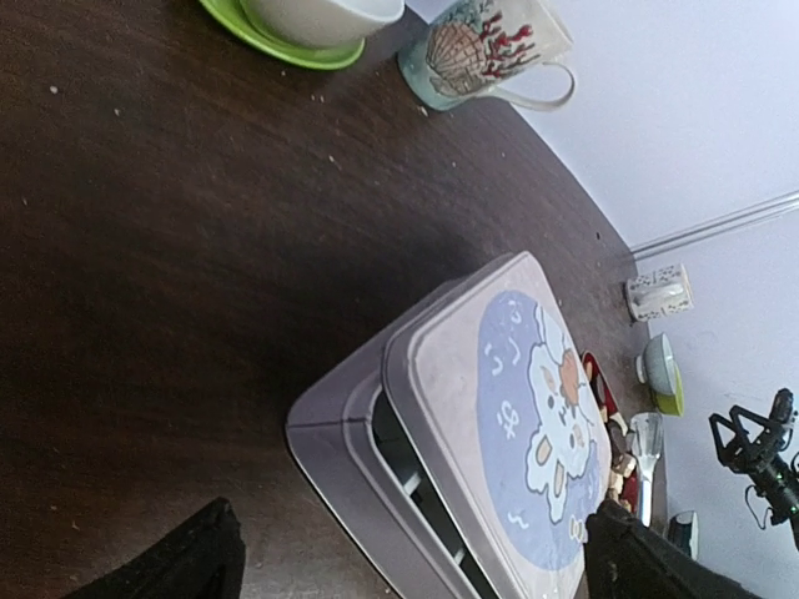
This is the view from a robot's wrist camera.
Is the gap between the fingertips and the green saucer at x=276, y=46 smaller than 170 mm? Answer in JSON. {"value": false}
